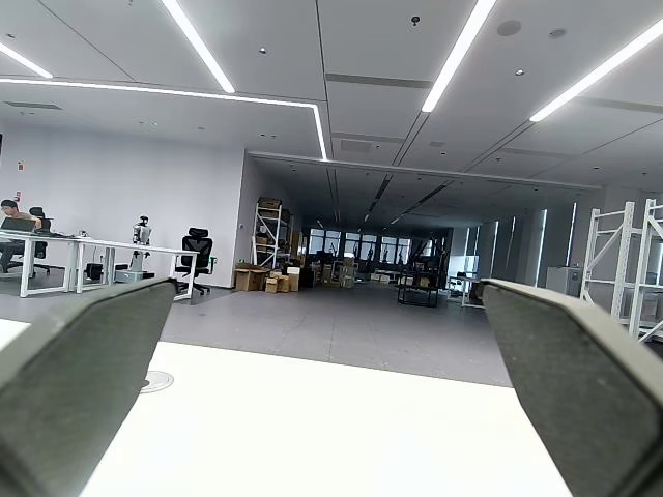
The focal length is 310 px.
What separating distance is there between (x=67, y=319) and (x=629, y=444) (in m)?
0.091

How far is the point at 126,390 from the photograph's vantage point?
71 mm

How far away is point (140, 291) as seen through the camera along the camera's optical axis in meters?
0.074

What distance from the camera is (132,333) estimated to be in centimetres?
7.2

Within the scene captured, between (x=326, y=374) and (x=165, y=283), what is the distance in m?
0.362

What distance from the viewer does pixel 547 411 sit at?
0.216 ft

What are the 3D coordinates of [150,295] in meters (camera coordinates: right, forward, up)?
(-0.046, 0.080, -0.007)

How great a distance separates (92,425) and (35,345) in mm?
21

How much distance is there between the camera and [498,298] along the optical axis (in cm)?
8.5

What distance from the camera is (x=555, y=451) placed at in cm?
6.4

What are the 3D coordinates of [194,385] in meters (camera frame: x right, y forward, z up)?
(-0.152, 0.352, -0.132)

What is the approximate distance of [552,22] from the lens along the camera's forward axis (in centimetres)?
203.1

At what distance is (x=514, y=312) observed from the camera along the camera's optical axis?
0.251 ft

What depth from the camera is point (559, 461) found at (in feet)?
0.208

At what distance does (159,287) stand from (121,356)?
0.022 meters

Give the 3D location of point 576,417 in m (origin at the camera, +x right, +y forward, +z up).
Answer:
(0.045, 0.057, -0.028)
